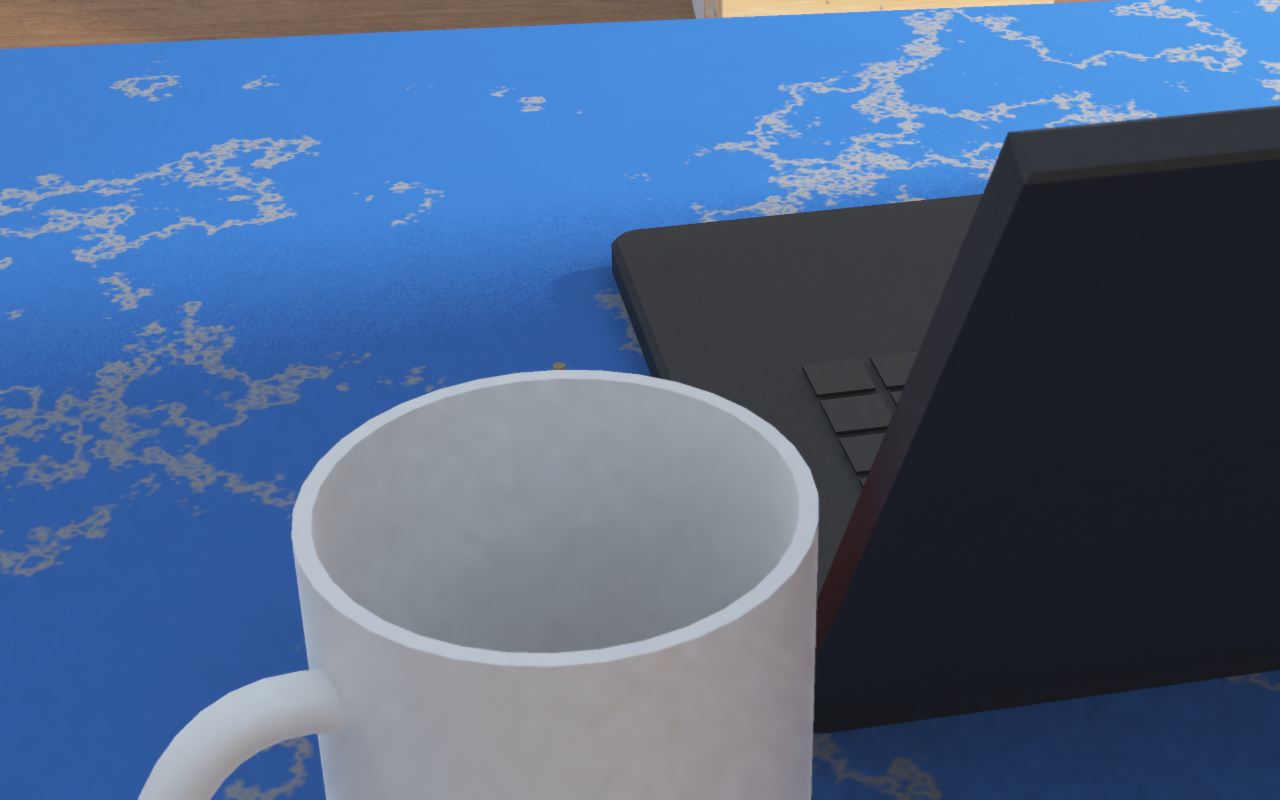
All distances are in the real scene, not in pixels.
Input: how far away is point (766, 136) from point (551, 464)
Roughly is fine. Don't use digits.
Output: Thirty-seven centimetres
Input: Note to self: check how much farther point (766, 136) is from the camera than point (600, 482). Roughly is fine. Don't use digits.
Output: Thirty-five centimetres
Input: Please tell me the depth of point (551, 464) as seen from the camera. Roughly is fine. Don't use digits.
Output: Thirty-seven centimetres
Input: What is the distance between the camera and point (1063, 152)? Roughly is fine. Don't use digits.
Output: Twenty-six centimetres
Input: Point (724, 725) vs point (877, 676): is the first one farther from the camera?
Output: No
